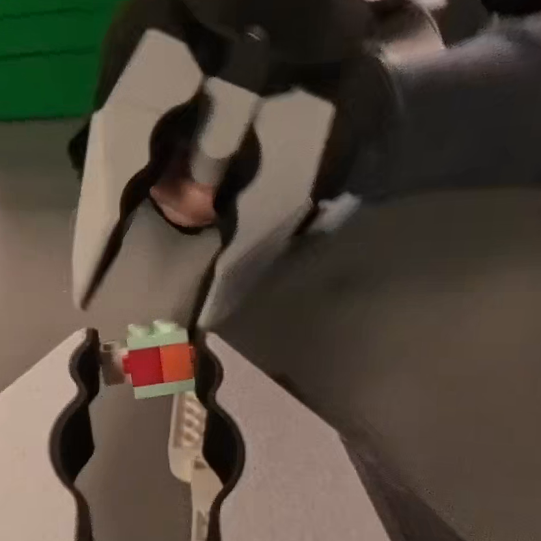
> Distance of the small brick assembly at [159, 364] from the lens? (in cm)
Depth: 13.3 centimeters.
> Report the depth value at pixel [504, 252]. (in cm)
31.1 centimeters from the camera.
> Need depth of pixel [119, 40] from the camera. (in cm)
Maybe 19.5 centimeters.
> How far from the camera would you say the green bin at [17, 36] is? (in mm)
It's roughly 396 millimeters from the lens.
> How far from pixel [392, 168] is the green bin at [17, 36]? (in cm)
It's about 28.0 centimeters.
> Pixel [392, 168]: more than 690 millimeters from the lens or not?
No
